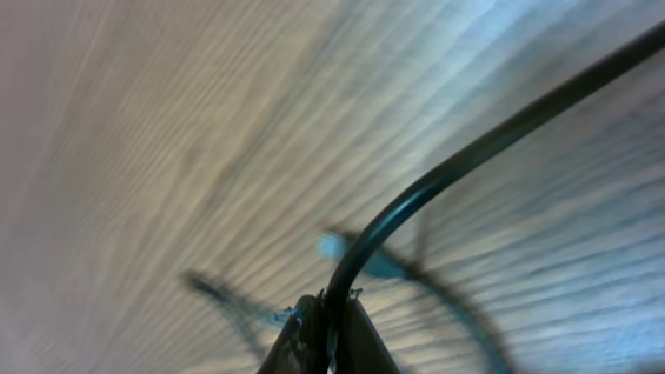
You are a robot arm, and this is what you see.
The 3D distance between the spot at (93, 361) and the spot at (563, 35) comes to 18.7in.
Along the camera's viewing axis, the spot at (93, 361) is 15.4in out.
Looking at the spot at (99, 348) and the spot at (318, 213), the camera sits closer to the spot at (318, 213).
